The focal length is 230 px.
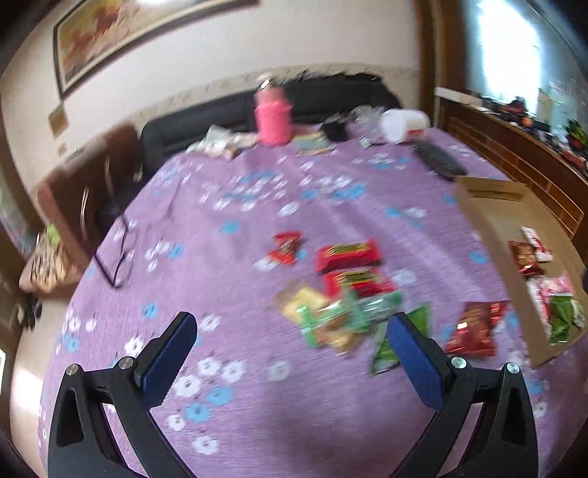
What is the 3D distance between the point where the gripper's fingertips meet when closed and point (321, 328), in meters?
0.065

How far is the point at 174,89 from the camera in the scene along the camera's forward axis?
119.9cm

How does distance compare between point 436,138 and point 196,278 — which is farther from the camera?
point 436,138

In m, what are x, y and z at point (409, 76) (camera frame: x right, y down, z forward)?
(0.943, -1.377, 1.241)

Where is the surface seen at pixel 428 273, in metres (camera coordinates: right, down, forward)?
(0.147, 0.028, 0.211)

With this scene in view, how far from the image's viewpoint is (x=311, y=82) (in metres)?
1.212

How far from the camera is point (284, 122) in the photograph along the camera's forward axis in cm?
49.0

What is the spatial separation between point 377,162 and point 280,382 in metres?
0.412

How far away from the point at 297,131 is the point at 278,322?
1.717 ft

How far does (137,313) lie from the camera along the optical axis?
0.702 feet

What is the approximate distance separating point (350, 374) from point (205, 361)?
126 mm

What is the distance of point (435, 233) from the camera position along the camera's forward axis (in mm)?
249

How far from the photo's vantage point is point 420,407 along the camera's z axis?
0.122 metres

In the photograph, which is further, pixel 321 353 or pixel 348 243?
pixel 348 243

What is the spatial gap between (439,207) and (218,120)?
1412mm

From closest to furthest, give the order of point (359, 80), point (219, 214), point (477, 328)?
1. point (477, 328)
2. point (219, 214)
3. point (359, 80)

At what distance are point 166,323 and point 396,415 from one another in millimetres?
232

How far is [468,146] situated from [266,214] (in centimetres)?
125.9

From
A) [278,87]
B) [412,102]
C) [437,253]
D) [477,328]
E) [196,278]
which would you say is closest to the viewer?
[477,328]

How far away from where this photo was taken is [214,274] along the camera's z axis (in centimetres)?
24.9

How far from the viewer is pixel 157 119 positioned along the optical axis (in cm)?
123.7

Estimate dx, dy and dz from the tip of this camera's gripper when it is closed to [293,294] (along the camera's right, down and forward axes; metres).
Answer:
(0.001, 0.009, 0.078)

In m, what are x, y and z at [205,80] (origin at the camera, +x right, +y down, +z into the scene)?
(-0.627, -1.199, 1.208)

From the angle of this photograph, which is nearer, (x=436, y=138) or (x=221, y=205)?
(x=221, y=205)

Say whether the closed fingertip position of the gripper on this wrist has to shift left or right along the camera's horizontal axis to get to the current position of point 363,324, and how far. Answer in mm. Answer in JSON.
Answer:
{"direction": "right", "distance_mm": 58}

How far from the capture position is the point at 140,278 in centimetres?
25.4

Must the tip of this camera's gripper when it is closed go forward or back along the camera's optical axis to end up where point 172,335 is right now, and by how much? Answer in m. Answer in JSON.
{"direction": "back", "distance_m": 0.047}
